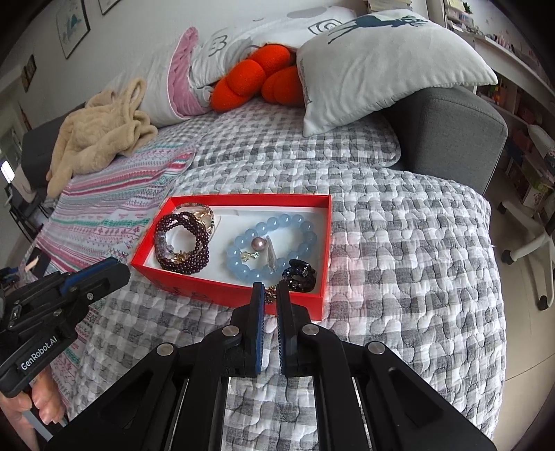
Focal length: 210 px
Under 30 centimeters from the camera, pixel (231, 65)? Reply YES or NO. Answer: NO
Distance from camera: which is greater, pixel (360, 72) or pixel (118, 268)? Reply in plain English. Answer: Pixel (360, 72) is more distant.
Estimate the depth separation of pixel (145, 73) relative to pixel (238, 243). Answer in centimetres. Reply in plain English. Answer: About 44.4 centimeters further away.
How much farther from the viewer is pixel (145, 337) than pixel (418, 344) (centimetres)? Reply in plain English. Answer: Approximately 5.0 centimeters.
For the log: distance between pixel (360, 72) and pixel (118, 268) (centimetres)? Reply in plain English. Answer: I get 40.6 centimeters.
